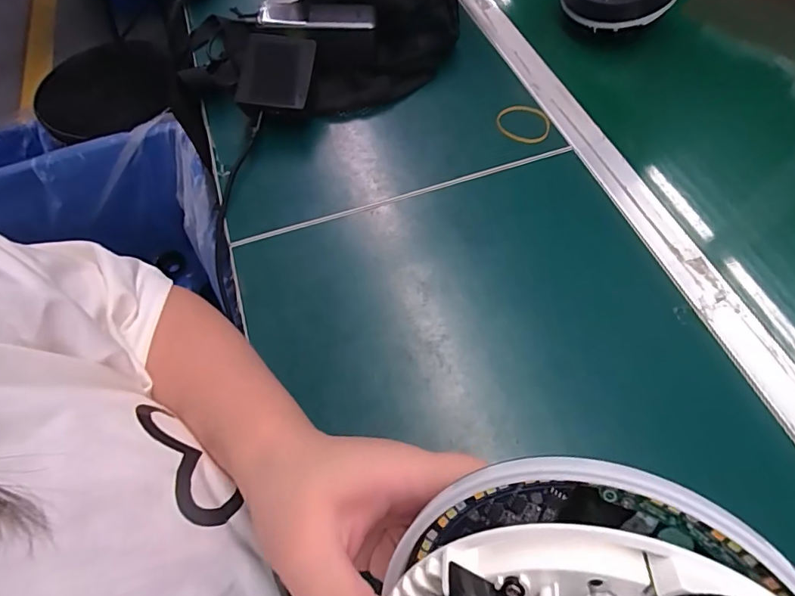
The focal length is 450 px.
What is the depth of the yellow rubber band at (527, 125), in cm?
47.6
